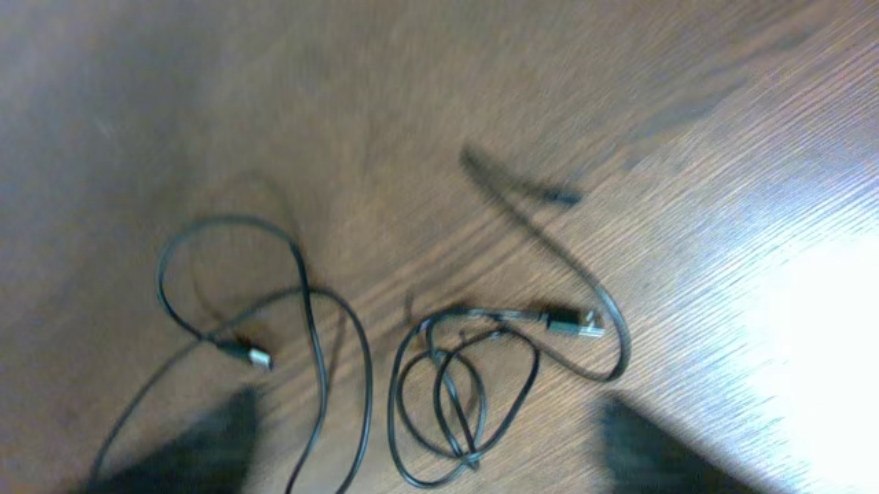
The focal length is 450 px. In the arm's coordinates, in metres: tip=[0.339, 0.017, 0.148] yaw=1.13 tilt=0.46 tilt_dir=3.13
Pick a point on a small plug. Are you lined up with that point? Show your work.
Small plug: pixel (569, 321)
Going straight down, the gripper lands at: (492, 307)
Offset right in the picture ≈ 0.041 m
Offset up in the picture ≈ -0.006 m
Picture right, in the arm's axes = (cos(yaw), sin(yaw)) = (cos(1.13), sin(1.13)) = (0.427, 0.904)
Picture up, in the arm's axes = (-sin(yaw), cos(yaw)) = (-0.904, 0.427)
Move = offset right * picture right + offset up * picture up = 0.041 * (0.427, 0.904) + (-0.006) * (-0.904, 0.427) = (0.023, 0.035) m
Target = tip + move = (0.339, 0.017) + (0.023, 0.035) = (0.362, 0.052) m
Distance to move = sqrt(0.023^2 + 0.035^2) = 0.042 m
Lined up (within 0.02 m)? 0.042 >= 0.02, so no
